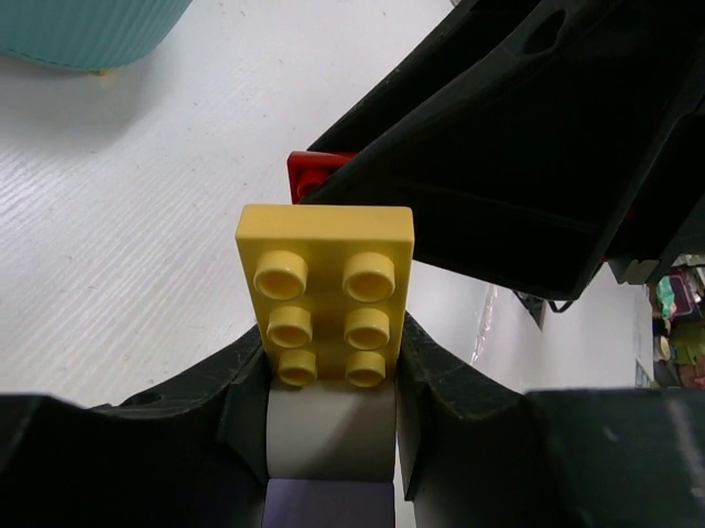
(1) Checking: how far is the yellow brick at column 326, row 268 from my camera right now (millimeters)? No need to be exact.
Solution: That's 84 millimetres.
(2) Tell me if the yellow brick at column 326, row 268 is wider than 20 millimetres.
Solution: yes
